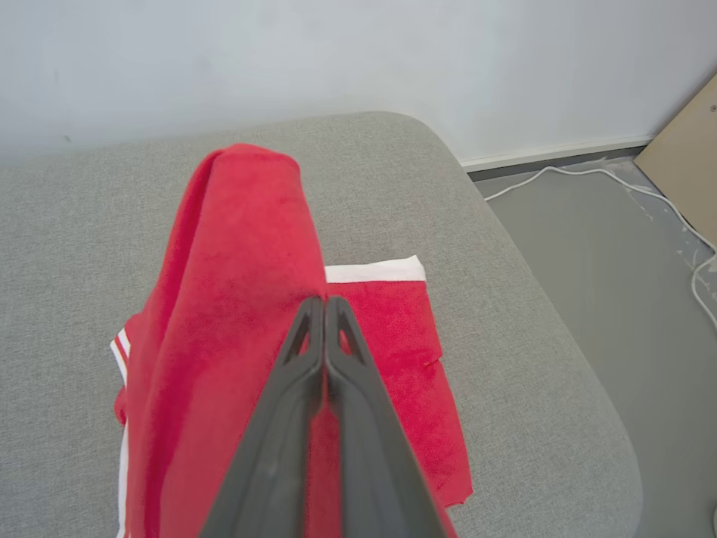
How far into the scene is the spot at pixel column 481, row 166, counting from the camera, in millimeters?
850 millimeters

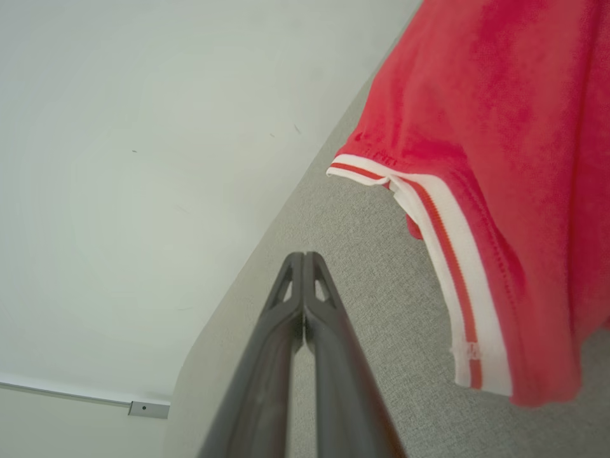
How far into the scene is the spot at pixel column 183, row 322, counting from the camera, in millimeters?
873 millimeters

